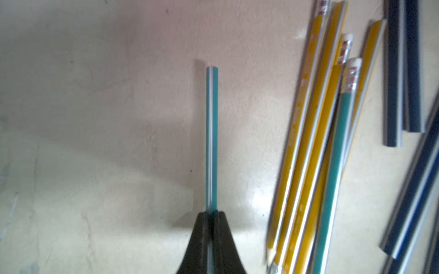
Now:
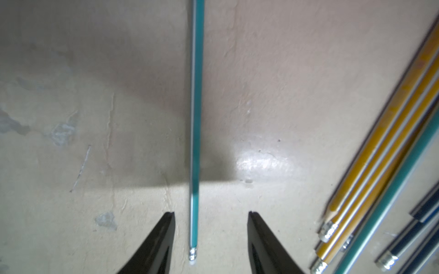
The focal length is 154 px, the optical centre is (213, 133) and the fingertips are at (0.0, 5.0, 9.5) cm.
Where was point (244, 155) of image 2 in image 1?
[159, 189]
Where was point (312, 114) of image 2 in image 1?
[218, 141]
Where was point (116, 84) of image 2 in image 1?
[40, 135]
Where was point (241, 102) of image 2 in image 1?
[146, 138]
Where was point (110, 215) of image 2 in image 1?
[35, 266]
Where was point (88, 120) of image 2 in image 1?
[17, 169]
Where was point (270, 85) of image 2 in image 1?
[170, 120]
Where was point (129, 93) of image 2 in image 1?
[49, 142]
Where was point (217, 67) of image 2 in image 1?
[119, 111]
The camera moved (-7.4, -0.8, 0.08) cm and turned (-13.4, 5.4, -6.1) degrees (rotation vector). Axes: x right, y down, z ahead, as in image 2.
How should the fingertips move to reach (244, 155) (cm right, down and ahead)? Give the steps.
Same point in image 1: (159, 189)
Lens distortion: small
With the camera's turn undone = (159, 189) rotated by (13.4, -5.4, 6.1) degrees = (142, 146)
Parallax in x = 142 - 244 = -102 px
Pixels from centre = 142 - 213 = -71 px
Depth = (focal length * move right - pixels from centre * move ahead) / parallax = (154 * (-7.4) - (-71) * 0.08) / (-102) = (-1139.6 - (-5.68)) / (-102) = -1133.92 / (-102) = 11.1 cm
Right of the camera = (x - centre x) * depth / focal length = (244 - 213) * 11.1 / 154 = 2.2 cm
Down from the camera = (y - centre y) * depth / focal length = (155 - 133) * 11.1 / 154 = 1.6 cm
Offset = (right, down, depth) - fingertips = (2.2, 1.6, 11.1) - (0.0, 5.0, 9.5) = (2.2, -3.4, 1.6) cm
Would closing now pinch that exact spot? no
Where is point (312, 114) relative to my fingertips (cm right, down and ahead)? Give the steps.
Same point in image 1: (218, 141)
Lens distortion: small
With the camera's turn undone = (218, 141) rotated by (13.4, -5.4, 6.1) degrees = (204, 104)
Parallax in x = 204 - 312 = -108 px
Pixels from centre = 204 - 213 = -9 px
Depth = (focal length * move right - pixels from centre * move ahead) / parallax = (154 * (-7.4) - (-9) * 0.08) / (-108) = (-1139.6 - (-0.72)) / (-108) = -1138.88 / (-108) = 10.5 cm
Right of the camera = (x - centre x) * depth / focal length = (312 - 213) * 10.5 / 154 = 6.8 cm
Down from the camera = (y - centre y) * depth / focal length = (114 - 133) * 10.5 / 154 = -1.3 cm
Offset = (right, down, depth) - fingertips = (6.8, -1.3, 10.5) - (0.0, 5.0, 9.5) = (6.8, -6.3, 1.0) cm
Would closing now pinch that exact spot? no
